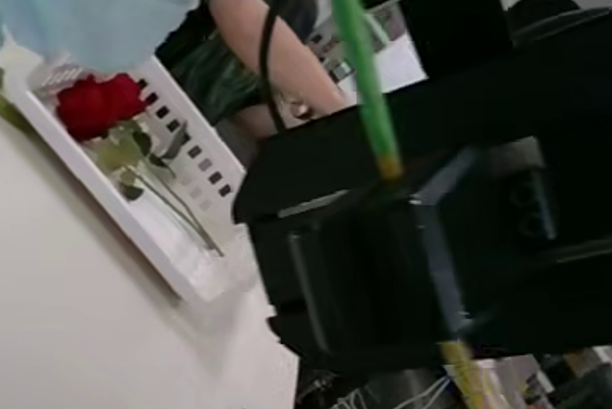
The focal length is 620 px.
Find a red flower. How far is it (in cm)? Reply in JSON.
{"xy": [100, 103], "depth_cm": 74.5}
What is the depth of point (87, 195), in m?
0.72
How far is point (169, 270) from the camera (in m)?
0.71
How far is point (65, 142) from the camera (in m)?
0.67
